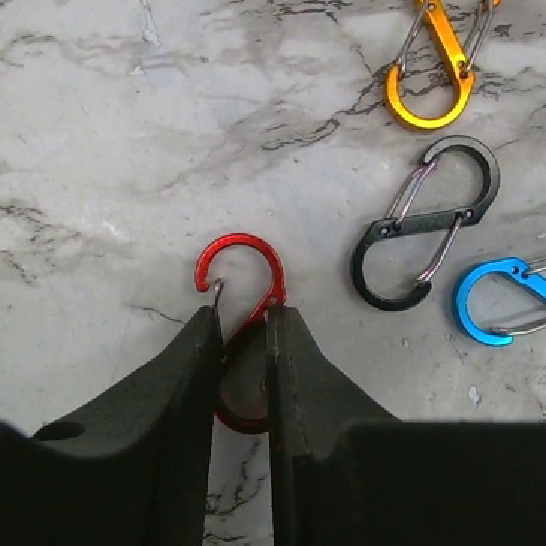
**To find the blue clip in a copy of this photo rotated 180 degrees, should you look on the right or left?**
Left

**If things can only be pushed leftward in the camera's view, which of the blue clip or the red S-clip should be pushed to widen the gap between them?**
The red S-clip

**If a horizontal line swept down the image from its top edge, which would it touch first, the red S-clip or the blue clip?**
The blue clip

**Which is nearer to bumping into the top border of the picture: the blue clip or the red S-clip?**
The blue clip

